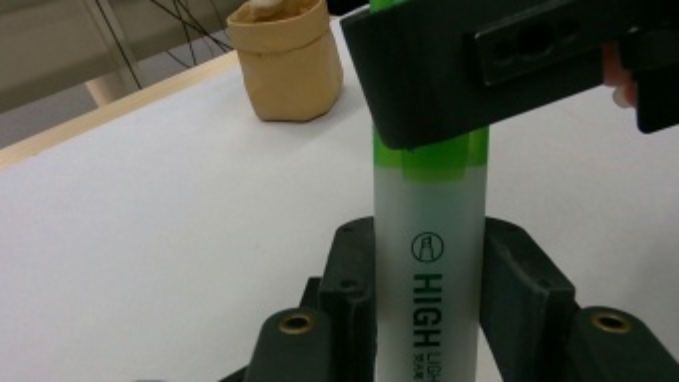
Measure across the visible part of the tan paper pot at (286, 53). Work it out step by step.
Actual size: about 6.9 cm
Opposite edges: (243, 71), (333, 46)
Size in pixels = sqrt((333 - 243)^2 + (71 - 46)^2) = 93 px
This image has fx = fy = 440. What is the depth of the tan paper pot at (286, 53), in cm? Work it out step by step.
Distance = focal length * actual size / size in pixels = 440 * 6.9 / 93 = 32.6 cm
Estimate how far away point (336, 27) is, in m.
0.507
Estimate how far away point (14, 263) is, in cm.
25.0
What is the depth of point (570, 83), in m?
0.078
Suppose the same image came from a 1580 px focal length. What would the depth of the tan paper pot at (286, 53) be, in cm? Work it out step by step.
Distance = focal length * actual size / size in pixels = 1580 * 6.9 / 93 = 117.2 cm
